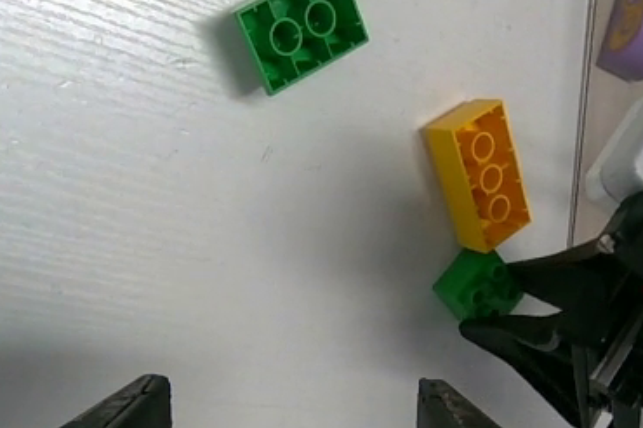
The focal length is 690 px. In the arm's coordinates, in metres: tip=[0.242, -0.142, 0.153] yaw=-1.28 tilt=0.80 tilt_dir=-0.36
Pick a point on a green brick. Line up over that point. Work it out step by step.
Green brick: pixel (303, 26)
Where the gripper would land: (112, 273)
Offset right in the image ≈ 0.070 m
Offset up in the image ≈ 0.091 m
Image right, in the arm's axes = (cos(yaw), sin(yaw)) = (cos(-1.28), sin(-1.28)) = (0.287, -0.958)
Image up, in the arm's axes = (-sin(yaw), cos(yaw)) = (0.958, 0.287)
Move = offset right × image right + offset up × image up = 0.070 × (0.287, -0.958) + 0.091 × (0.958, 0.287) = (0.107, -0.041) m
New position = tip + move = (0.242, -0.142) + (0.107, -0.041) = (0.349, -0.183) m
Distance to move = √(0.107² + (-0.041)²) = 0.115 m
Lined up already (within 0.02 m)? 0.115 ≥ 0.02, so no
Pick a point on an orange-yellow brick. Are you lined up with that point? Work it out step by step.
Orange-yellow brick: pixel (470, 140)
Where the gripper would land: (112, 273)
Offset right in the image ≈ 0.156 m
Offset up in the image ≈ 0.049 m
Image right, in the arm's axes = (cos(yaw), sin(yaw)) = (cos(-1.28), sin(-1.28)) = (0.287, -0.958)
Image up, in the arm's axes = (-sin(yaw), cos(yaw)) = (0.958, 0.287)
Move = offset right × image right + offset up × image up = 0.156 × (0.287, -0.958) + 0.049 × (0.958, 0.287) = (0.092, -0.135) m
New position = tip + move = (0.242, -0.142) + (0.092, -0.135) = (0.334, -0.277) m
Distance to move = √(0.092² + (-0.135)²) = 0.163 m
Lined up (within 0.02 m)? 0.163 ≥ 0.02, so no
